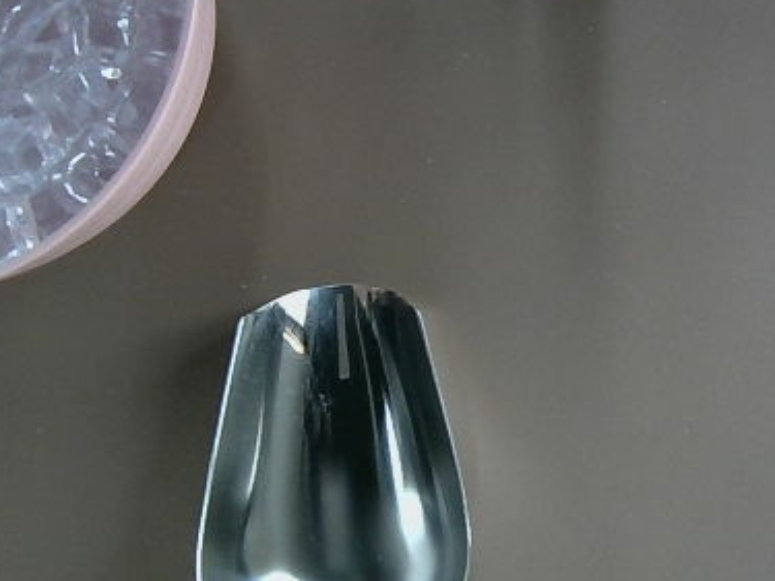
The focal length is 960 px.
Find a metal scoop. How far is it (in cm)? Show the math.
Location: (335, 532)
Endpoints: (205, 505), (468, 543)
Apparent span = √((468 − 205)² + (543 − 505)²) = 266 px
Physical span ≈ 9.6 cm
Distance from the camera = focal length × physical span ÷ apparent span = 960 × 9.6 ÷ 266 = 34.6 cm
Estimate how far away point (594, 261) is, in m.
0.379
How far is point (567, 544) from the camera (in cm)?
37.3
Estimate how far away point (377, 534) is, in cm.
34.7
